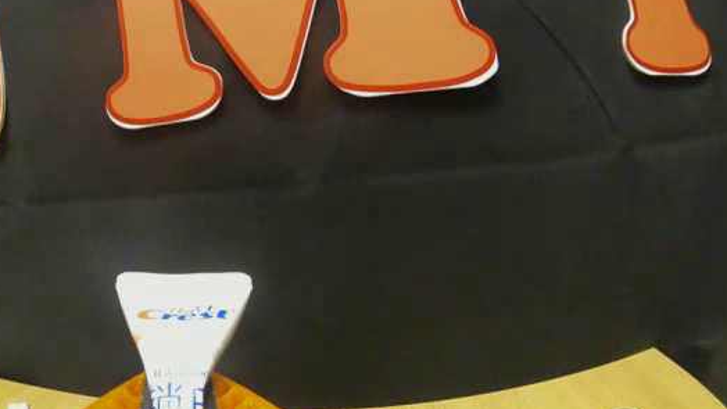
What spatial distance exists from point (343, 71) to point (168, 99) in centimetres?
15.6

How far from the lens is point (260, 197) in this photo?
0.38 metres

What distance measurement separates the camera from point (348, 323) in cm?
40.8

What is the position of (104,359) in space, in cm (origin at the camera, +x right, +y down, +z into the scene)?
(-28.3, 21.5, 42.8)

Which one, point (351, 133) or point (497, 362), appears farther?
point (497, 362)

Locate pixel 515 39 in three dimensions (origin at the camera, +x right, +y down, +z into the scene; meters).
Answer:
(0.141, -0.145, 0.337)

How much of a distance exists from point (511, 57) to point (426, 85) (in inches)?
3.25

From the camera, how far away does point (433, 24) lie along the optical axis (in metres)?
0.33

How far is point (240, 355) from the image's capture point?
16.54 inches

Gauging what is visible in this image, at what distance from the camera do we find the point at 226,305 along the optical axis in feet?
0.53

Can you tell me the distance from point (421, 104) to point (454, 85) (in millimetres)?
34

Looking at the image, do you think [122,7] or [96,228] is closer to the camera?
[122,7]

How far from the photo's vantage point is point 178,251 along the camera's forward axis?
0.39 meters

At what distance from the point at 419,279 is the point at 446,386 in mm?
148

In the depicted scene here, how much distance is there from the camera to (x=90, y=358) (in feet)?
1.40

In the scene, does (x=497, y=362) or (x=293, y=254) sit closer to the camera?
(x=293, y=254)

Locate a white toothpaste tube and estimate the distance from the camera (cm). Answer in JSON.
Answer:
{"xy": [182, 326], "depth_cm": 14.7}

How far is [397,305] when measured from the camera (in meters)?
0.40
